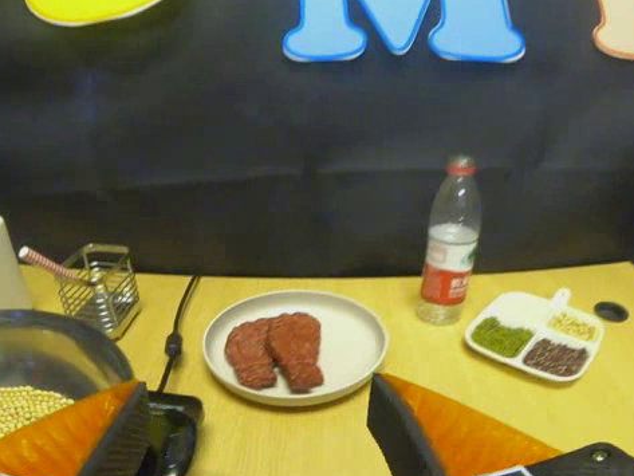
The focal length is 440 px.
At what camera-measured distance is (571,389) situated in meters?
0.387

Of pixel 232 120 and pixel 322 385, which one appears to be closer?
pixel 322 385

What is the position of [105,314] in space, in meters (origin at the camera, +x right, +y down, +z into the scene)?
(-0.256, 0.111, 0.479)

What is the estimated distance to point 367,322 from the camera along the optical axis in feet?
1.688

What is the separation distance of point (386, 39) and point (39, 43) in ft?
1.723

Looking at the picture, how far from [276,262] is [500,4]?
558 mm

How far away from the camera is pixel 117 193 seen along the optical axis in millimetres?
614

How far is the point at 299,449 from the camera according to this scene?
35.0cm

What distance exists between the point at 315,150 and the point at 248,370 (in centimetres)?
34.5

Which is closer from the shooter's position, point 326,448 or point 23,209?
point 326,448

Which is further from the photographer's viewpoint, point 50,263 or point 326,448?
point 50,263

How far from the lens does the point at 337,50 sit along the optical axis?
0.536 m

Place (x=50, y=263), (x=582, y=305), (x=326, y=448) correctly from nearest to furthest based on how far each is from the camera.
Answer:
(x=326, y=448) < (x=50, y=263) < (x=582, y=305)

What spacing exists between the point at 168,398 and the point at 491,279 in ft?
1.642

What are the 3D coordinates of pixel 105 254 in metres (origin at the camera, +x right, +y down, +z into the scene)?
(-0.297, 0.030, 0.558)

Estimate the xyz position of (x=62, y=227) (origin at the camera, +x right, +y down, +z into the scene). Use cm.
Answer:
(-41.9, -1.5, 62.6)

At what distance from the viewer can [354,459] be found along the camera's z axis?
0.338 m

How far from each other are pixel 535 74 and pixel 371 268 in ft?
1.371

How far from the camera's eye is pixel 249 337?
477 millimetres

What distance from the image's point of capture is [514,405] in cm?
38.3

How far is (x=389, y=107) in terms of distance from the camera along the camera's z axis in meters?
0.568

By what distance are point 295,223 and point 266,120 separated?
176 millimetres

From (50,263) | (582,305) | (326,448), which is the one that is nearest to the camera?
(326,448)
